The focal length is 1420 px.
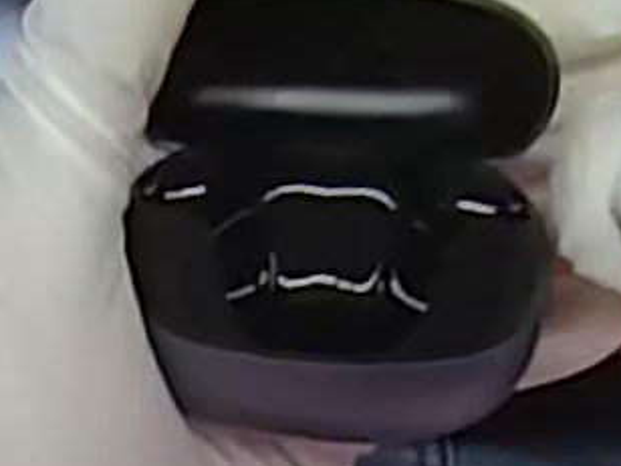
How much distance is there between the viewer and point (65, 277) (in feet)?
0.570

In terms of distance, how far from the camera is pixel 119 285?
18.1 centimetres

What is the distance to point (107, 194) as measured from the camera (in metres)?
0.177

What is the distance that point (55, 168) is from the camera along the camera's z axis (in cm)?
17.4

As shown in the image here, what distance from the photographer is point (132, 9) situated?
0.175 m

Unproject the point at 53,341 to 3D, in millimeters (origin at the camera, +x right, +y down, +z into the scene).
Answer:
(-31, 13, 173)

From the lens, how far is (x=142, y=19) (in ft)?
0.575

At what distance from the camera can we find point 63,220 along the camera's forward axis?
174 millimetres

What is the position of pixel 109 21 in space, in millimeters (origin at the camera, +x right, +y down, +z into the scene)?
(-25, -26, 174)

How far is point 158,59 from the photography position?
18.0 centimetres

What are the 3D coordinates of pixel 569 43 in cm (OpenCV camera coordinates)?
(3.6, -2.6, 19.9)

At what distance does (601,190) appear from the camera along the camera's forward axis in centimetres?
17.9
